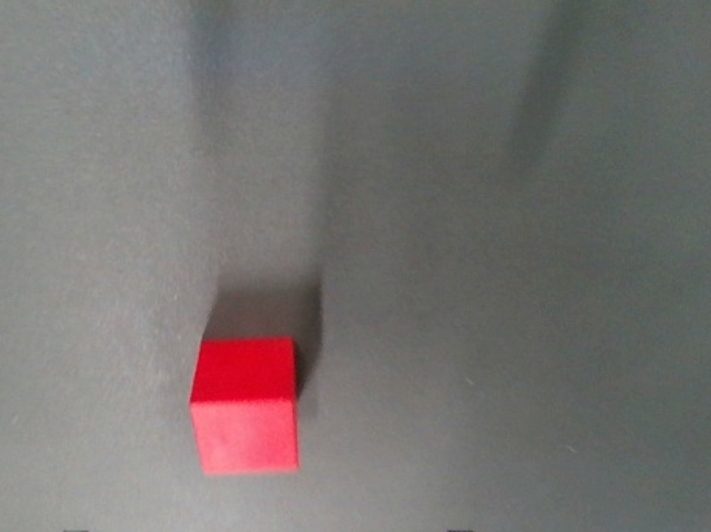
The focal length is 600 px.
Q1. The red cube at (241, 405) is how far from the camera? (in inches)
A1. ~7.8 inches

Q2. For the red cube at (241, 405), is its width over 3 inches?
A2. no

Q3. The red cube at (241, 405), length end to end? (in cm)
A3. ~4.9 centimetres

